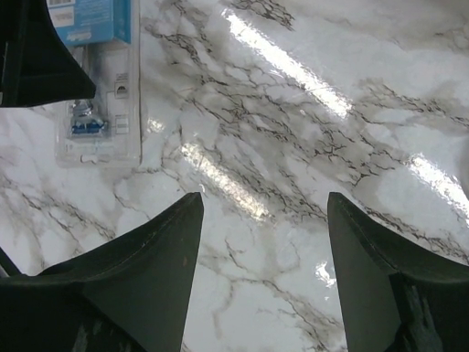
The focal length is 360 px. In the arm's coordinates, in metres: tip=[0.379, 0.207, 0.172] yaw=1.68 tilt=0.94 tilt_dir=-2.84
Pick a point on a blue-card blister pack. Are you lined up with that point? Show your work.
Blue-card blister pack: pixel (94, 3)
Going straight down, the gripper lands at: (319, 184)
Gap right in the picture ~ -0.205 m
Gap up in the picture ~ 0.171 m
Picture right, in the arm's axes = (cos(yaw), sin(yaw)) = (cos(1.68), sin(1.68)) = (-0.109, 0.994)
Picture up, in the arm's axes = (-sin(yaw), cos(yaw)) = (-0.994, -0.109)
Move = gap right * picture right + gap up * picture up = -0.205 * (-0.109, 0.994) + 0.171 * (-0.994, -0.109) = (-0.148, -0.222) m
New position = tip + move = (0.379, 0.207) + (-0.148, -0.222) = (0.231, -0.015) m
Length of the move = sqrt((-0.148)**2 + (-0.222)**2) = 0.267 m
Lined up (within 0.02 m)? 0.267 >= 0.02, so no
